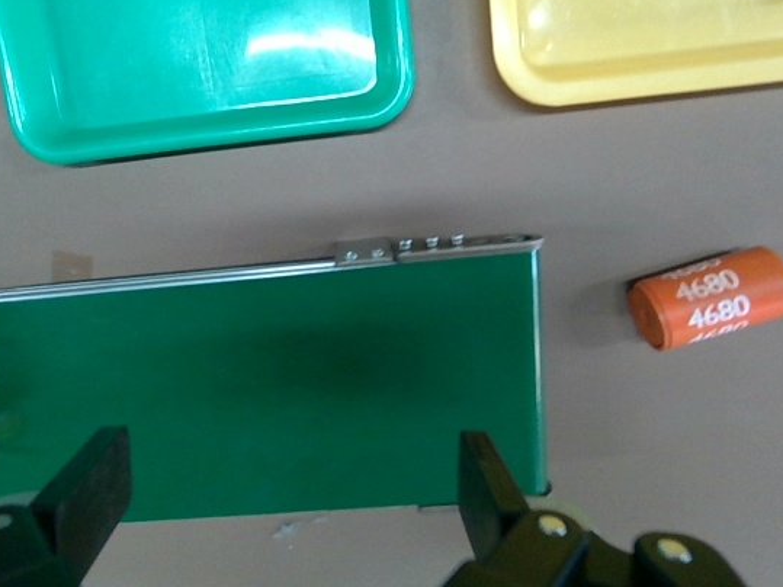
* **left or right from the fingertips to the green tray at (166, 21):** left
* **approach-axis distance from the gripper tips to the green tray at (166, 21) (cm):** 21.6
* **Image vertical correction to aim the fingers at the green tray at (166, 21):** up
